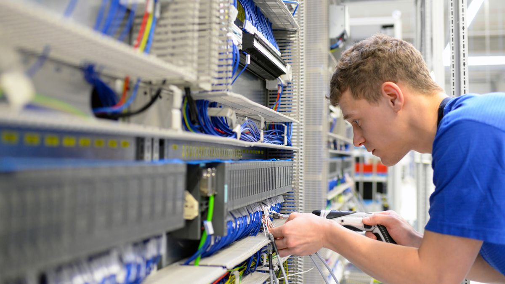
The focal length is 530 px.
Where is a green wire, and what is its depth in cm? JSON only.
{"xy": [205, 232], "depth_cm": 84.6}
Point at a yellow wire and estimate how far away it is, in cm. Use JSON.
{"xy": [146, 33], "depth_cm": 78.2}
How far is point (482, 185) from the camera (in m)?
0.80
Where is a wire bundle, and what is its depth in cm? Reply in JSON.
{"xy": [224, 126], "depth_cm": 98.9}
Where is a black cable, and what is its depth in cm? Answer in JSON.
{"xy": [136, 112], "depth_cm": 73.1}
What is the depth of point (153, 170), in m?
0.70
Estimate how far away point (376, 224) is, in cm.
111.6
